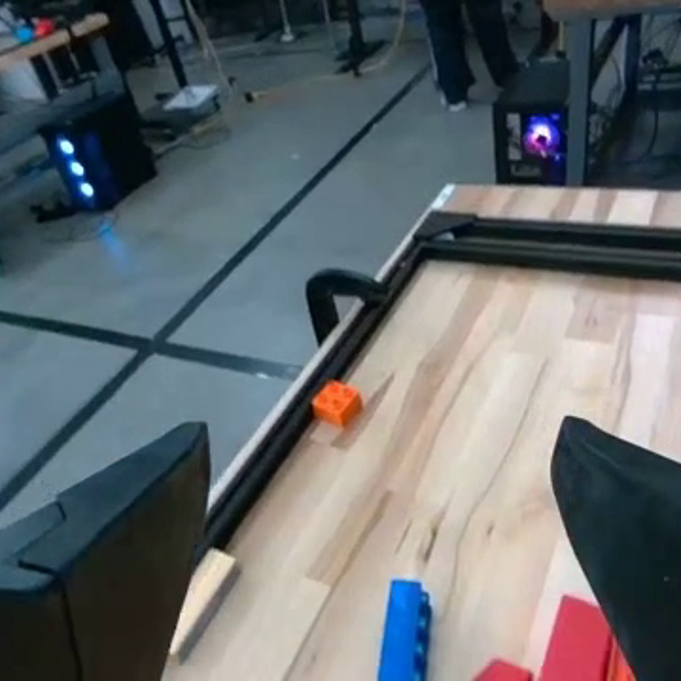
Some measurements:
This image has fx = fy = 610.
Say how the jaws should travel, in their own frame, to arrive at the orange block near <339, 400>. right 0.4 cm / down 17.7 cm / forward 40.5 cm
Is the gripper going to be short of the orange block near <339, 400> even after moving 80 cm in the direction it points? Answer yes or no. no
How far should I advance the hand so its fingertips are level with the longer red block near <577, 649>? 16.3 cm
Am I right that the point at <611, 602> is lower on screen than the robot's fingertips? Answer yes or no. yes
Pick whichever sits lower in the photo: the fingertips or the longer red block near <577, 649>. the longer red block near <577, 649>
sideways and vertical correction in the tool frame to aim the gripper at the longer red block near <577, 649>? right 13.1 cm / down 21.7 cm
